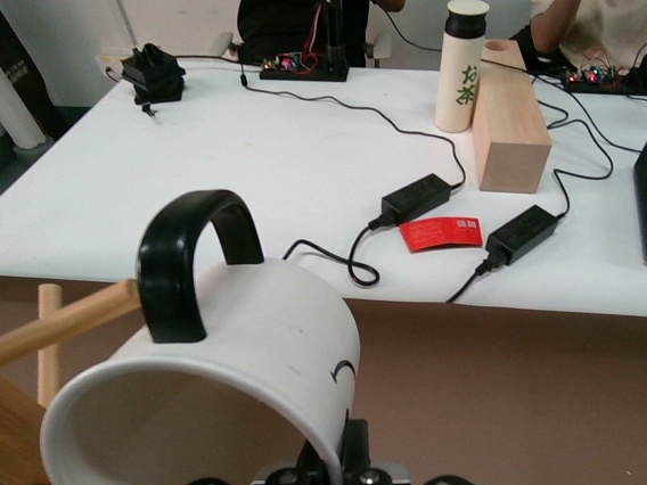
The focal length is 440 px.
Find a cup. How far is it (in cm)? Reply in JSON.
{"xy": [464, 34], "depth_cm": 71.8}
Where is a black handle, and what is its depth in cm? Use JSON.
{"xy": [165, 256], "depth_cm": 11.3}
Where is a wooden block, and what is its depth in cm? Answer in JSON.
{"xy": [513, 142], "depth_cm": 66.0}
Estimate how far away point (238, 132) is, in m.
0.84
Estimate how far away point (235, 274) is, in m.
0.16
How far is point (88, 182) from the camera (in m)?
0.74
